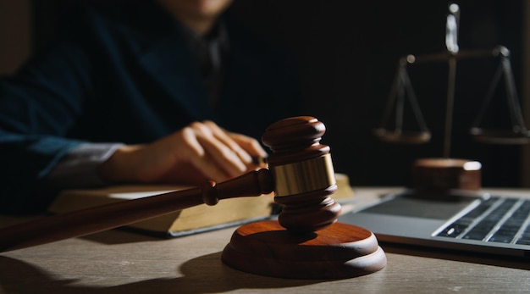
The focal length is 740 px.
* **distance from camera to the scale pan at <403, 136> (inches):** 36.0
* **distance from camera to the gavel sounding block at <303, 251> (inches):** 20.5
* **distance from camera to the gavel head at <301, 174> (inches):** 20.7
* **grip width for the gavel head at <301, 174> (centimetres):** 4.2
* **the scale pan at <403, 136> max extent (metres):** 0.067
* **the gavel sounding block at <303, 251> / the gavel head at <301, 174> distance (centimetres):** 5.4
